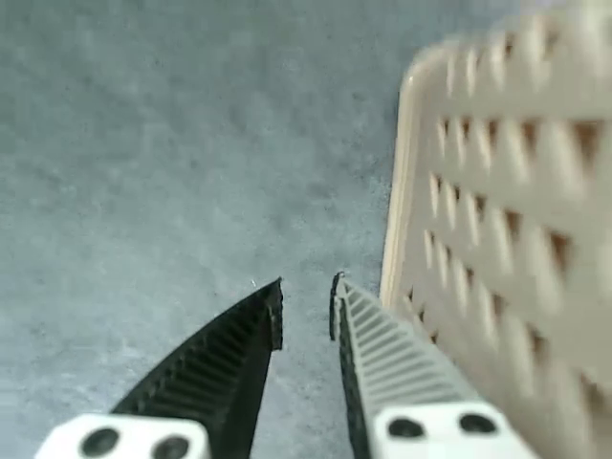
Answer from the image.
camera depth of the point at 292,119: 18 cm
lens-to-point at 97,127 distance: 18 cm
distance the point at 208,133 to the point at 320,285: 8 cm
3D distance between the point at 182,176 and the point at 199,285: 5 cm
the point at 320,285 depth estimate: 19 cm
